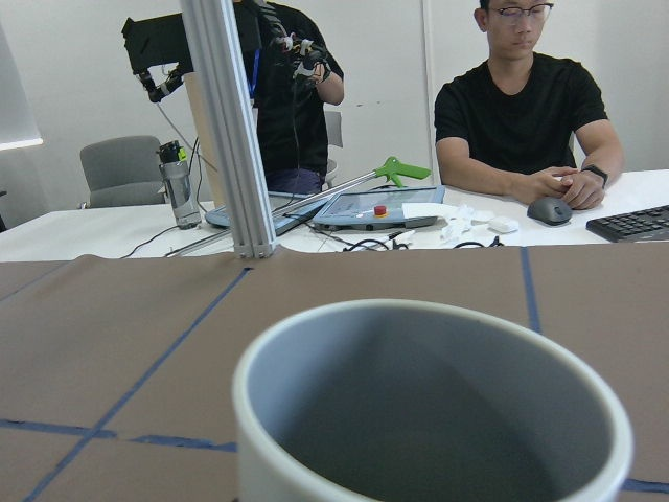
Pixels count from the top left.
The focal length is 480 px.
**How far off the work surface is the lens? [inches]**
11

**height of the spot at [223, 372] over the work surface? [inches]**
0

